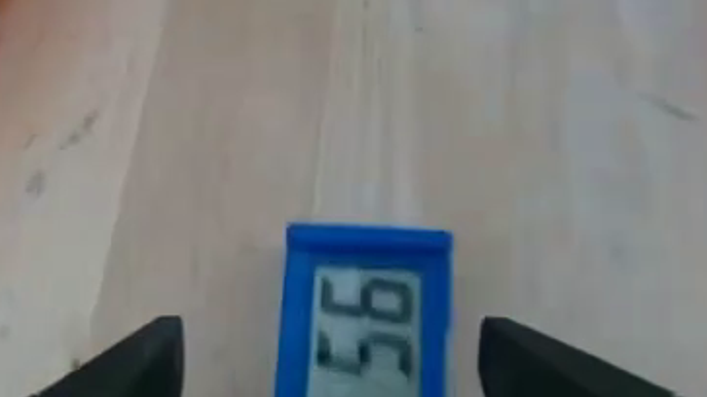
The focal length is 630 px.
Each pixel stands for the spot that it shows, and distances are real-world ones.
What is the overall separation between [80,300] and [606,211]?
0.396 feet

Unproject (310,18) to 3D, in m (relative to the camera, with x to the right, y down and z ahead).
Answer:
(-0.012, -0.048, 0.170)

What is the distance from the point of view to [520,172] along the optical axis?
0.152 meters

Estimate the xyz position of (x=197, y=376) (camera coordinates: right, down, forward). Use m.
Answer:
(-0.034, 0.038, 0.131)

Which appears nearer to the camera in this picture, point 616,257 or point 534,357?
point 534,357

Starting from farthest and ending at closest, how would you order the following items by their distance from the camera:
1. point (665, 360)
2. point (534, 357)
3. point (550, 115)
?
point (550, 115)
point (665, 360)
point (534, 357)

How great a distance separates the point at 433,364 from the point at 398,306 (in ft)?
0.038

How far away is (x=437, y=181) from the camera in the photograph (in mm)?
151

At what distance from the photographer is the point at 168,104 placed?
15.9 centimetres

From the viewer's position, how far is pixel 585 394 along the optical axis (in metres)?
0.080

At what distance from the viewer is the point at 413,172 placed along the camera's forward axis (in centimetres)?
15.2

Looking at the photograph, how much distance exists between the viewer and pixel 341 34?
168 mm

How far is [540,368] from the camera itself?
0.292 feet

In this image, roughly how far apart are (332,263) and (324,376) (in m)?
0.020

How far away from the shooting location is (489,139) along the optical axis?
156 millimetres

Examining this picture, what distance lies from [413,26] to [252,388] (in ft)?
0.328

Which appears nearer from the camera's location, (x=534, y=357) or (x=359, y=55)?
(x=534, y=357)
